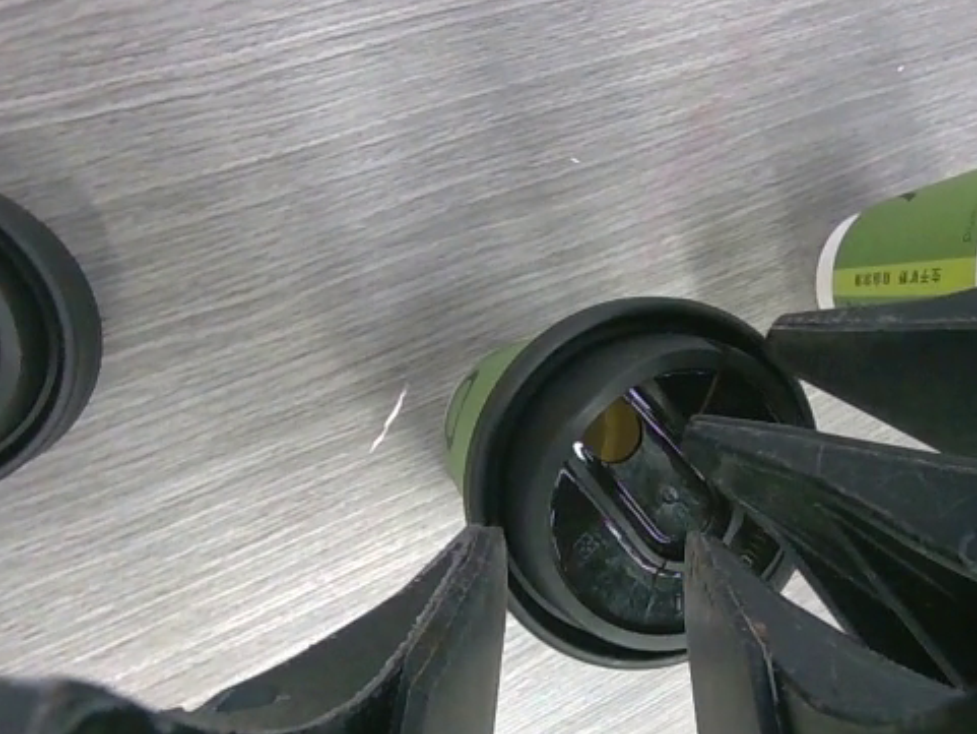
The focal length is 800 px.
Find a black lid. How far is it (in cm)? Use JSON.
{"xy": [594, 491], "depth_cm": 17.2}
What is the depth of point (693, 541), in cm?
13.9
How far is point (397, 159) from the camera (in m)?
0.26
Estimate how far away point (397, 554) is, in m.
0.28
